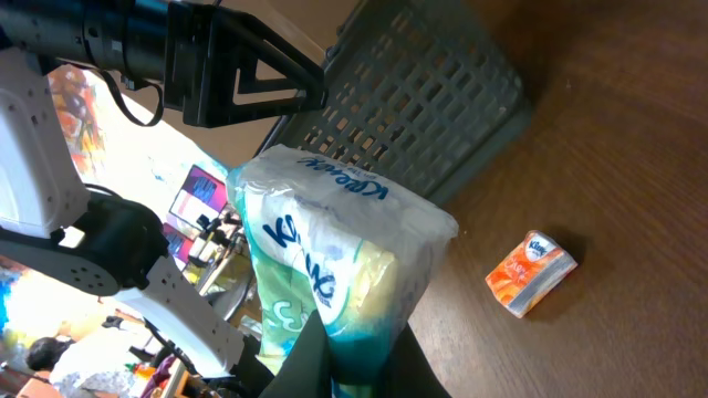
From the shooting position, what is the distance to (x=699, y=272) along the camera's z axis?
252 millimetres

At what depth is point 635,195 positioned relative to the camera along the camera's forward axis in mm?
321

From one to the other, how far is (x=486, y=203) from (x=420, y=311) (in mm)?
171

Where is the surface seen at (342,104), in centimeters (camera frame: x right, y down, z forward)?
(-1.1, -12.2, 47.0)

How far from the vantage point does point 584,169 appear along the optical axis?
0.39 metres

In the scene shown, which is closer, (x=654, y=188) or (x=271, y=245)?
(x=271, y=245)

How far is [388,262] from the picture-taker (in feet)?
0.22

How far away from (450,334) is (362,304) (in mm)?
383

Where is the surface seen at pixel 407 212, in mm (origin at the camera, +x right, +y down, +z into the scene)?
(13, 3, 81)

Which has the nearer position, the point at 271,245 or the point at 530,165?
the point at 271,245

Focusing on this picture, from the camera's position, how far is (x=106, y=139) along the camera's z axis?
2611mm

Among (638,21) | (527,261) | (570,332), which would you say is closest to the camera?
(570,332)

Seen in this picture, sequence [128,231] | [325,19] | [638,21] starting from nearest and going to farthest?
[128,231]
[638,21]
[325,19]

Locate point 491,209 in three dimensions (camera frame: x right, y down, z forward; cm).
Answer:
(18.7, 1.6, 47.6)

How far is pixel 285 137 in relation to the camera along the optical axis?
19.11 inches

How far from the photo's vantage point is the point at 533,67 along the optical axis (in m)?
0.59

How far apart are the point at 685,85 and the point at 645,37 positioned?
0.12 m

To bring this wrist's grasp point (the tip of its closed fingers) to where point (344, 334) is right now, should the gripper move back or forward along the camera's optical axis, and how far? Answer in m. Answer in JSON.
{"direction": "back", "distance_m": 0.023}

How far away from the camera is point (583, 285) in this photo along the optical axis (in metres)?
0.32

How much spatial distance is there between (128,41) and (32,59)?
0.363 feet

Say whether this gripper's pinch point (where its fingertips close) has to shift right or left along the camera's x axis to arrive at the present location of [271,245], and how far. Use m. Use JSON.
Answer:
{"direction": "left", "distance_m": 0.020}

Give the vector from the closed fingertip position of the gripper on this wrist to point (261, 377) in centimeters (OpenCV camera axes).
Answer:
(-13.1, 22.9, 42.9)

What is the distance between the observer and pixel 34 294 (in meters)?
2.74

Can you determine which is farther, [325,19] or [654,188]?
[325,19]

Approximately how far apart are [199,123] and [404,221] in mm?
184

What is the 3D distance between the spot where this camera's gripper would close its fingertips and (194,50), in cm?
19.6

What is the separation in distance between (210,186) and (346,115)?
2381mm
